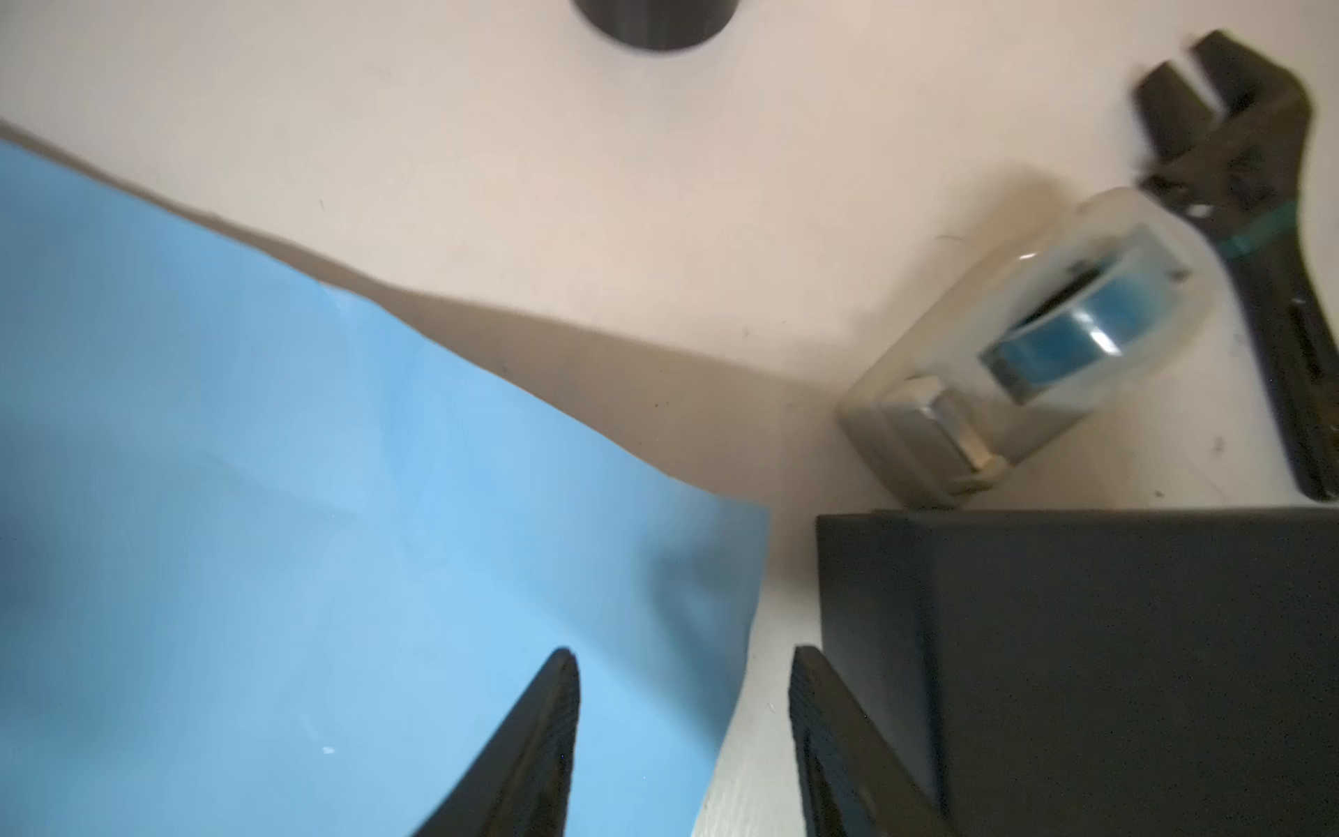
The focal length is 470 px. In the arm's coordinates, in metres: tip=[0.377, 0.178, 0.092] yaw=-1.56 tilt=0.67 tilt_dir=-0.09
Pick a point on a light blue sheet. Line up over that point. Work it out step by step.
Light blue sheet: at (314, 536)
Where the gripper would land: (661, 598)
Gap right in the picture: about -0.127 m
Gap up in the picture: about 0.022 m
Picture right, in the arm's axes = (cos(yaw), sin(yaw)) = (cos(-1.56), sin(-1.56)) = (0.011, -1.000)
Picture up, in the arm's axes = (-sin(yaw), cos(yaw)) = (1.000, 0.011)
Move = gap right * picture right + gap up * picture up = -0.127 * (0.011, -1.000) + 0.022 * (1.000, 0.011) = (0.021, 0.127) m
New position = tip + move = (0.377, 0.178) + (0.021, 0.127) = (0.398, 0.305) m
Length of the move = sqrt(0.021^2 + 0.127^2) = 0.129 m
Lined up before moving (within 0.02 m)? 0.129 >= 0.02, so no
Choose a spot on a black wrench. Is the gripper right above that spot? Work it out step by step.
Black wrench: at (1224, 172)
Where the gripper would land: (661, 598)
Gap right in the picture: about 0.244 m
Gap up in the picture: about 0.165 m
Picture right, in the arm's axes = (cos(yaw), sin(yaw)) = (cos(-1.56), sin(-1.56)) = (0.011, -1.000)
Picture up, in the arm's axes = (-sin(yaw), cos(yaw)) = (1.000, 0.011)
Move = gap right * picture right + gap up * picture up = 0.244 * (0.011, -1.000) + 0.165 * (1.000, 0.011) = (0.168, -0.242) m
New position = tip + move = (0.377, 0.178) + (0.168, -0.242) = (0.545, -0.064) m
Length of the move = sqrt(0.168^2 + (-0.242)^2) = 0.295 m
Lined up (within 0.02 m)? 0.295 >= 0.02, so no
